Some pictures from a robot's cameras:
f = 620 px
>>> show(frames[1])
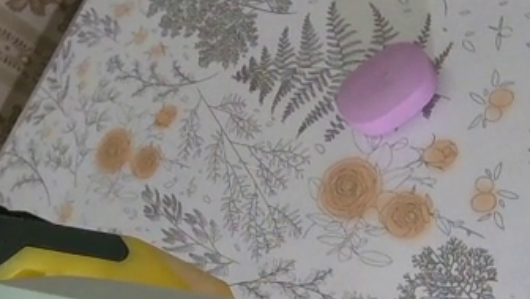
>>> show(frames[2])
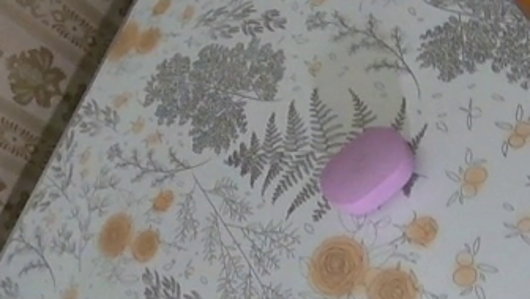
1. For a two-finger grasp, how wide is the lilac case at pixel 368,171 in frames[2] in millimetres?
60
